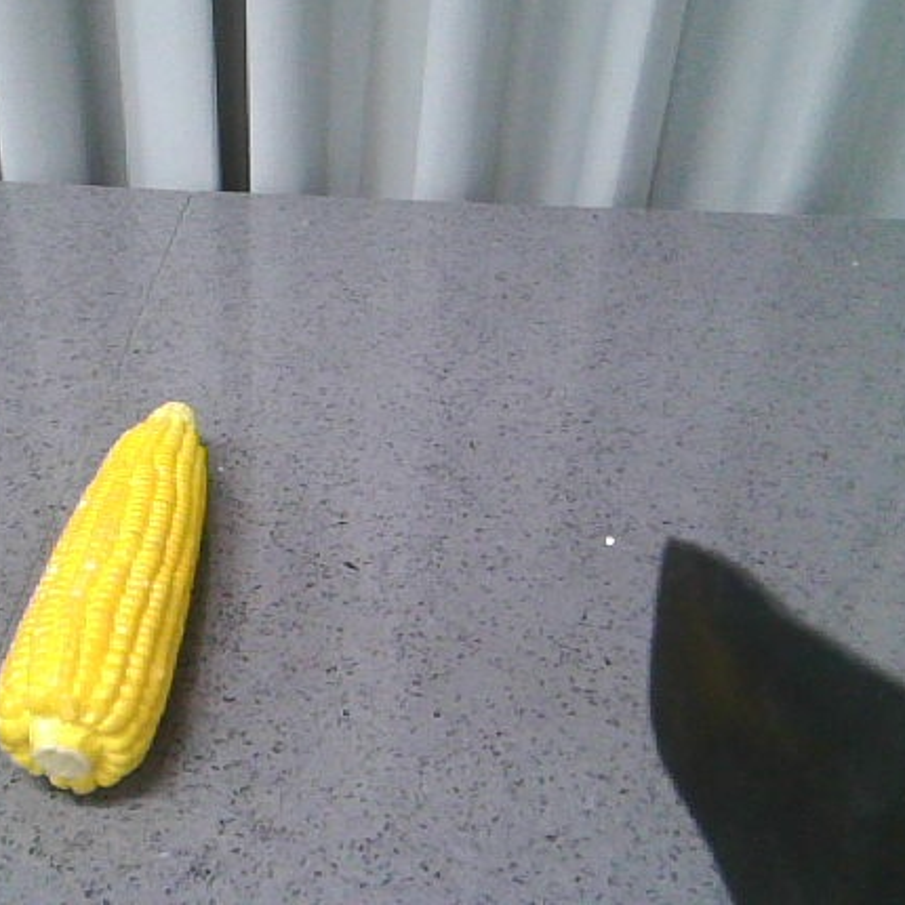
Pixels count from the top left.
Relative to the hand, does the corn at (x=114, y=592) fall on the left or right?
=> I'd say left.
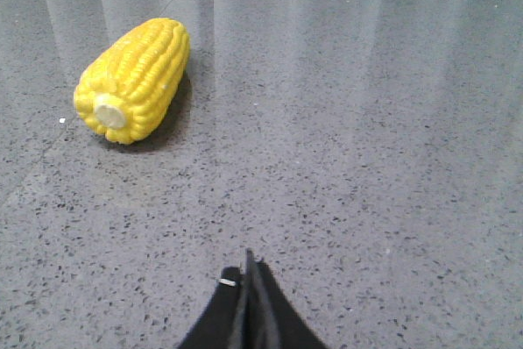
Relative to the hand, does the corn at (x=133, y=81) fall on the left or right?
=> I'd say left.
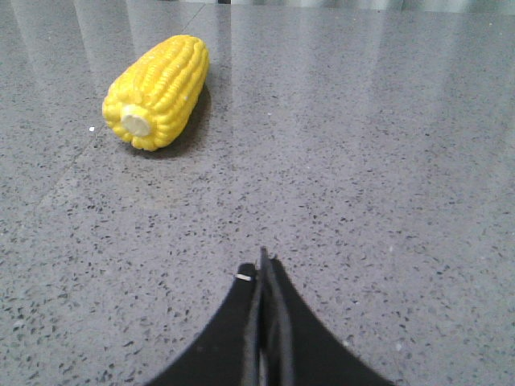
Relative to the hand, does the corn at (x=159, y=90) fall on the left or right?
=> I'd say left.
